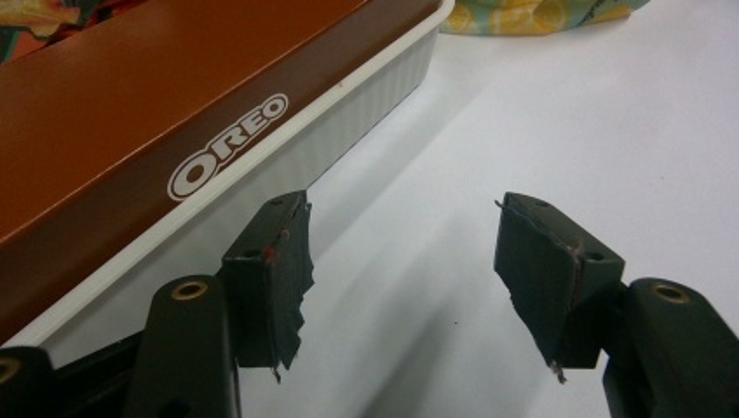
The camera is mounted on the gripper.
closest between the point at (x=201, y=218) and the point at (x=243, y=298):
the point at (x=243, y=298)
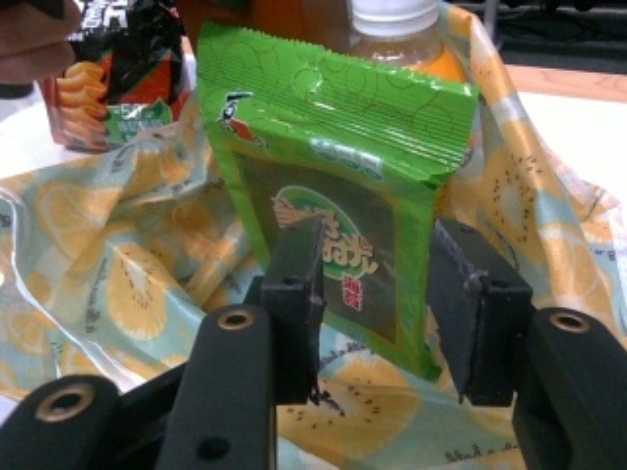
closest between the point at (x=208, y=171) and the point at (x=73, y=347):
the point at (x=73, y=347)
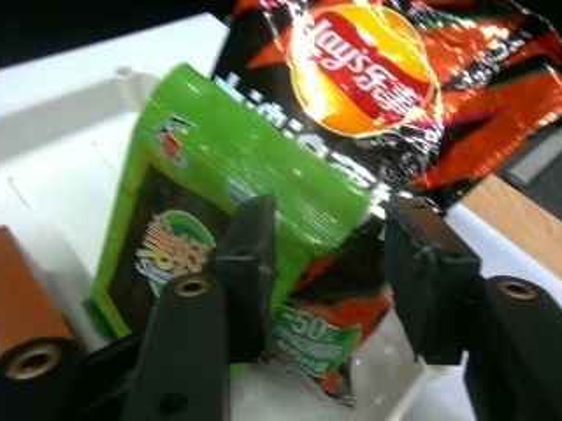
closest between the point at (x=494, y=288) and the point at (x=151, y=123):
the point at (x=494, y=288)
